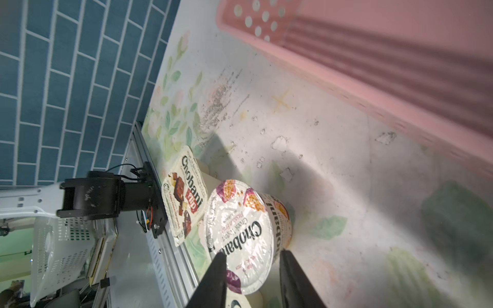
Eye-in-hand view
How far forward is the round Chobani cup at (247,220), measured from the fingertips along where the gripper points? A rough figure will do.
~5 cm
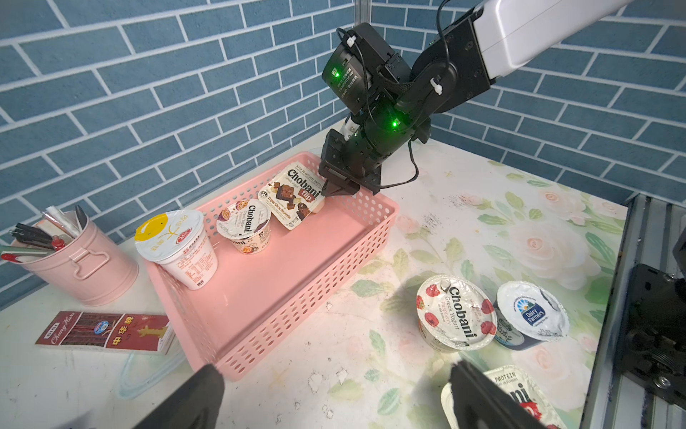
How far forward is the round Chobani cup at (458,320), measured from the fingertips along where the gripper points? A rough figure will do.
~16 cm
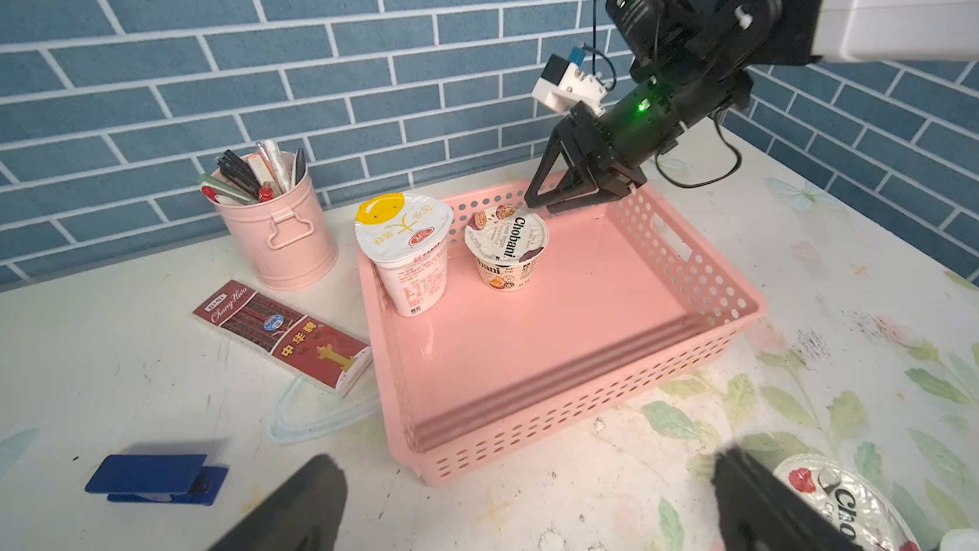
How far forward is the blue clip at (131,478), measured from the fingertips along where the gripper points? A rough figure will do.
~12 cm
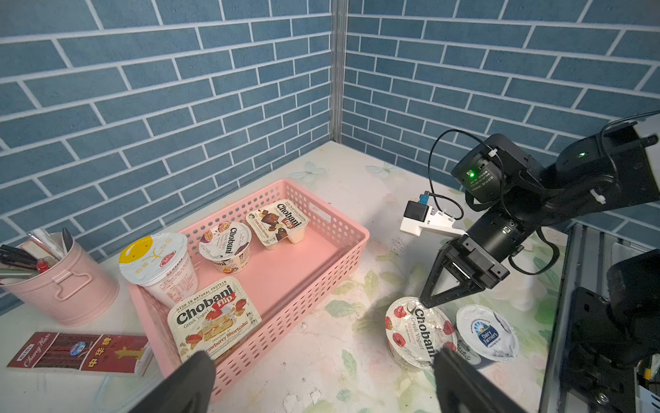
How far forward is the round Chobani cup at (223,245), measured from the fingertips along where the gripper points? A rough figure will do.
~30 cm
